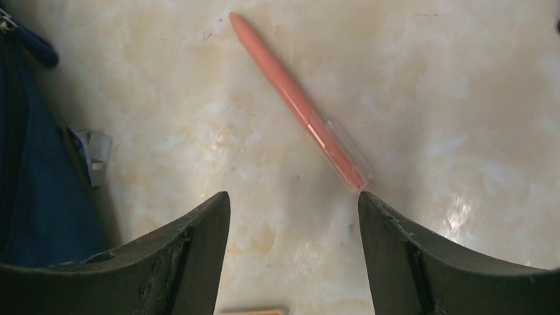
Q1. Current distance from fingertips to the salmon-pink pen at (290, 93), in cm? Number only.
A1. 7.1

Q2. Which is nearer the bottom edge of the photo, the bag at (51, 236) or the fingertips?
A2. the bag at (51, 236)

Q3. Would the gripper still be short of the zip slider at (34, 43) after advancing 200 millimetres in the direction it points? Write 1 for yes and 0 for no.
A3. 0

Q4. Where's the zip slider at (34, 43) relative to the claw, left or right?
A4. left

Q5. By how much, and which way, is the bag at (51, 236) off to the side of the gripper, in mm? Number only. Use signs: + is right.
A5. -154

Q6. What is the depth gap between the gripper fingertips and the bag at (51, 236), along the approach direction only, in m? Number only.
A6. 0.005

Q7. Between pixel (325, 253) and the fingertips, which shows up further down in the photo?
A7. pixel (325, 253)

